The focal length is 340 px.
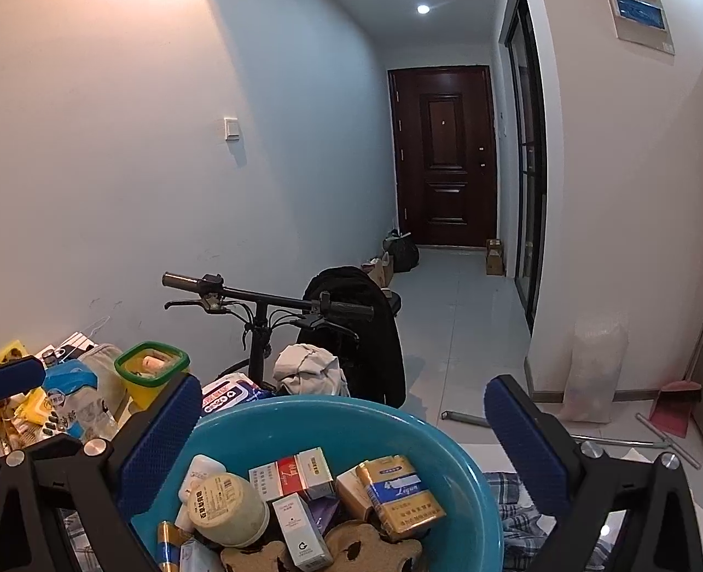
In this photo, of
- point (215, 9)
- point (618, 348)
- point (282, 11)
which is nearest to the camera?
point (215, 9)

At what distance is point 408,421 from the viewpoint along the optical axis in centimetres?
33.1

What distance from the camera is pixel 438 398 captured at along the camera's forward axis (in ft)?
5.140

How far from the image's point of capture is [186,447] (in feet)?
1.014

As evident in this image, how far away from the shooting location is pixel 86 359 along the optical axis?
0.441 metres

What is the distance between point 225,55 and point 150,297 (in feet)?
3.188

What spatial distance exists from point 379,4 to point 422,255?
2650mm

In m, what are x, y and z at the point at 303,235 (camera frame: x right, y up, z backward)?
(-0.260, 0.274, -1.822)

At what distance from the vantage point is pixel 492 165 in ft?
11.136

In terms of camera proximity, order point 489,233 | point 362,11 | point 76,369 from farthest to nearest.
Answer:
point 489,233 > point 362,11 > point 76,369

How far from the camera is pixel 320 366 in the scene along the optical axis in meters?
0.975

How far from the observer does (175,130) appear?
905 mm

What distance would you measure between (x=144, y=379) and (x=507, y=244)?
3.131 m

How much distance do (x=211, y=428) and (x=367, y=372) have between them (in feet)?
2.923

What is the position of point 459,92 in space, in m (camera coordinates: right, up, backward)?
(1.234, 2.166, -3.212)

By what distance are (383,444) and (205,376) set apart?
3.246 ft

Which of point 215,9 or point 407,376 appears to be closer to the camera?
point 215,9

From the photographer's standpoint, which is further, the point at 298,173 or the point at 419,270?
the point at 419,270

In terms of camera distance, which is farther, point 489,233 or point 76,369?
point 489,233

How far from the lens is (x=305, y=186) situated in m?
1.803

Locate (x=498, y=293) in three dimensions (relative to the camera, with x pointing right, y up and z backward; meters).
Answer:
(1.222, -0.070, -2.628)

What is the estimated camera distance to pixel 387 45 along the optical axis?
3.124 metres

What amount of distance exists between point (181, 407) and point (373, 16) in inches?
131.58
